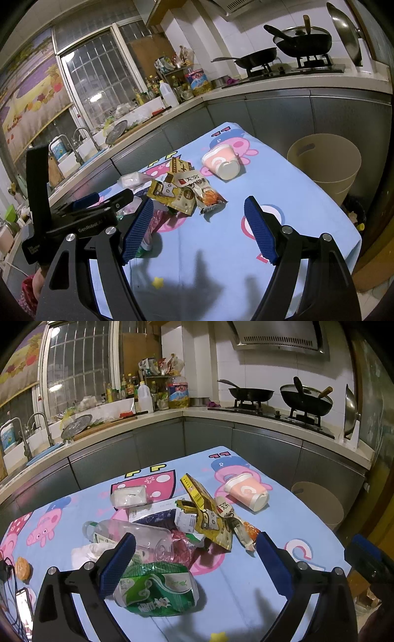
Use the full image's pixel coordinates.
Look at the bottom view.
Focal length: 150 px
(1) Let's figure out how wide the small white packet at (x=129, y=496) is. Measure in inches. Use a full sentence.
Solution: A gripper closing on the small white packet at (x=129, y=496) needs an opening of about 1.4 inches.
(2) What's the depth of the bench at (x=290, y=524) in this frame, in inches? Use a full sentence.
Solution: The camera sees the bench at (x=290, y=524) at a depth of 11.1 inches.
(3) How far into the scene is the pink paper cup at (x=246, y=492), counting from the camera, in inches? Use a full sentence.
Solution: Measured from the camera, the pink paper cup at (x=246, y=492) is 12.2 inches away.
